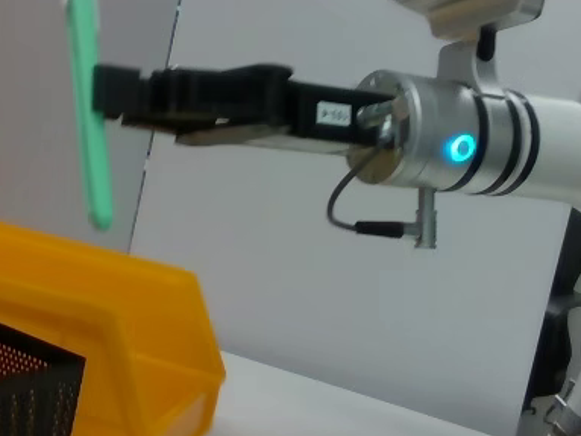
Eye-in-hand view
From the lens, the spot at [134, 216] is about 90.8 cm away.
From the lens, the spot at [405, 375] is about 86.9 cm away.
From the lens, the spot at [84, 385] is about 47.1 cm away.
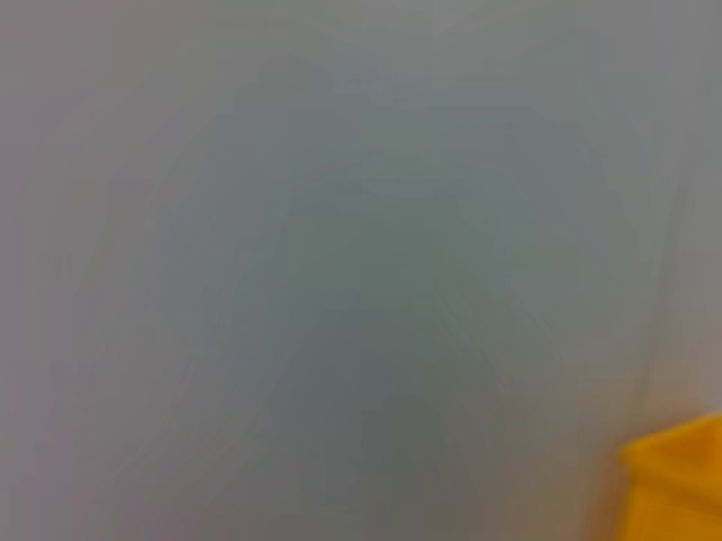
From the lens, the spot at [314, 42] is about 27.3 cm away.
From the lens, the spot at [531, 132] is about 35.1 cm away.
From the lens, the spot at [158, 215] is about 25.3 cm away.
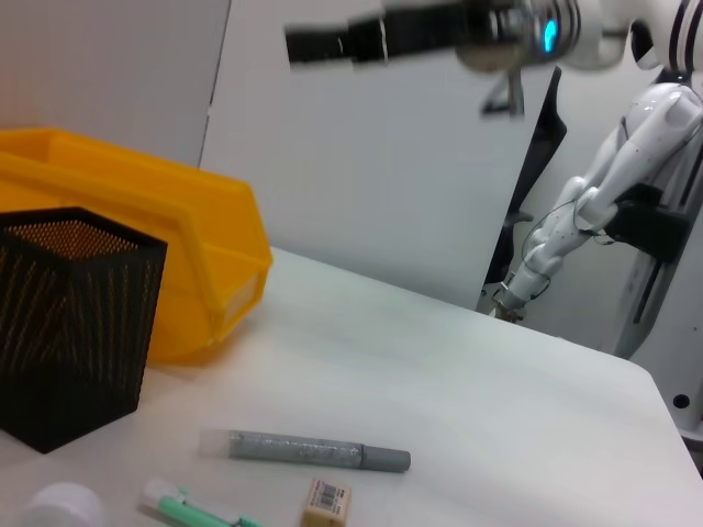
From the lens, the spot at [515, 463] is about 47.3 cm away.
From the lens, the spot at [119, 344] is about 37.6 cm away.
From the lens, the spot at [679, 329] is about 190.9 cm away.
